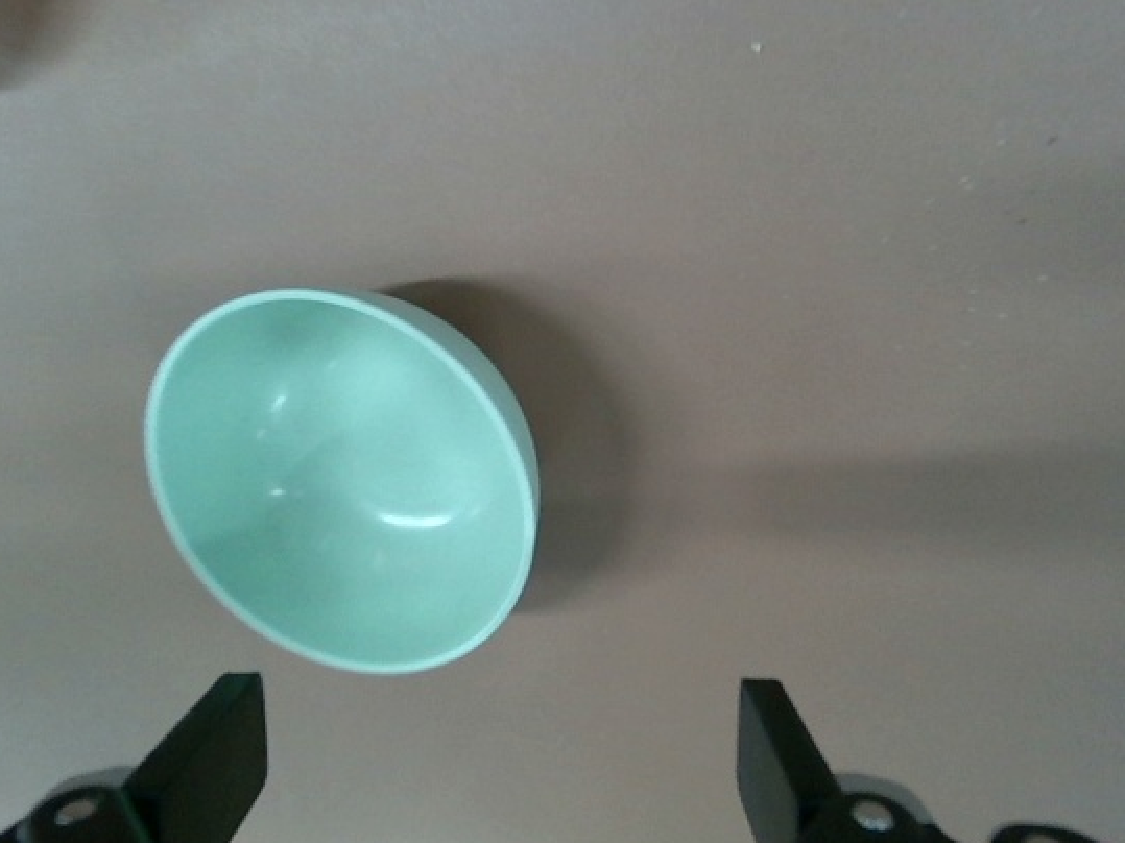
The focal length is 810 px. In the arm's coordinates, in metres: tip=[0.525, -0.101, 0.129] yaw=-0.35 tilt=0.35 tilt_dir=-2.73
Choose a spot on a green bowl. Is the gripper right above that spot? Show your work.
Green bowl: pixel (339, 480)
Where the gripper would land: (622, 443)
Error right in the image ≈ -0.111 m
Error up in the image ≈ -0.025 m
Image right, in the arm's axes = (cos(yaw), sin(yaw)) = (cos(-0.35), sin(-0.35)) = (0.939, -0.343)
Image up, in the arm's axes = (-sin(yaw), cos(yaw)) = (0.343, 0.939)
Move = error right × image right + error up × image up = -0.111 × (0.939, -0.343) + (-0.025) × (0.343, 0.939) = (-0.113, 0.015) m
Target = tip + move = (0.525, -0.101) + (-0.113, 0.015) = (0.412, -0.086) m
Distance to move = √((-0.113)² + 0.015²) = 0.114 m
Lined up (within 0.02 m)? 0.114 ≥ 0.02, so no
